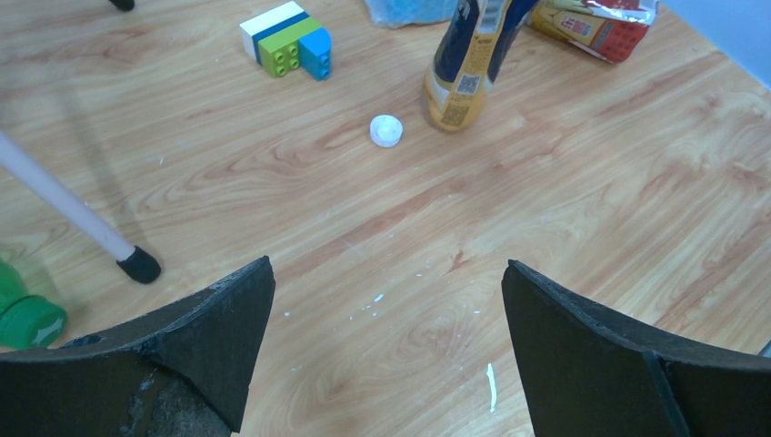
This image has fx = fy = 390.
Input: gripper aperture needed for the white cap at 386,129? (in centimetres) A rough figure will do. Tell me briefly.
Output: The white cap at 386,129 has a width of 3 centimetres.
Input: Estimate, in the real 3D scene, the distance from the white cap at 386,129 to the green bottle at 33,320. (in centimetres) A rough figure will do. Answer in a sentence.
Output: The segment joining the white cap at 386,129 and the green bottle at 33,320 has a length of 29 centimetres.
Input: As seen in the photo, which lies farther from the camera: the white cap at 386,129 or the green bottle at 33,320? Answer in a sentence.
Output: Comparing the white cap at 386,129 with the green bottle at 33,320, the object at greater depth is the white cap.
